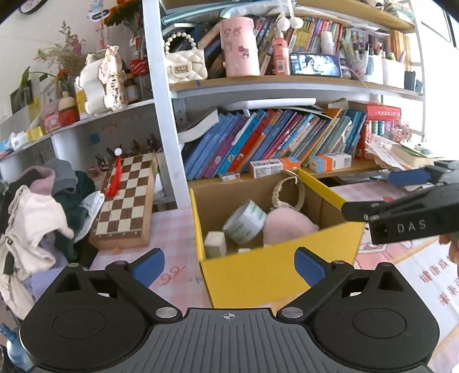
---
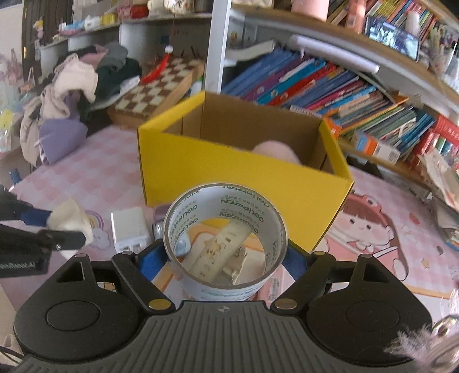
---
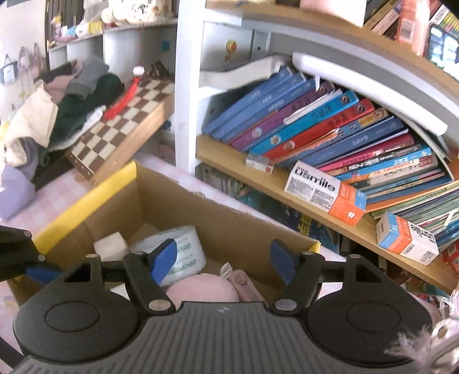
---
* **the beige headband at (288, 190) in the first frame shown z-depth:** 18 inches
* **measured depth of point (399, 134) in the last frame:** 10 inches
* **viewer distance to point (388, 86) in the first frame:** 19 inches
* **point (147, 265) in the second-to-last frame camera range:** 4 inches
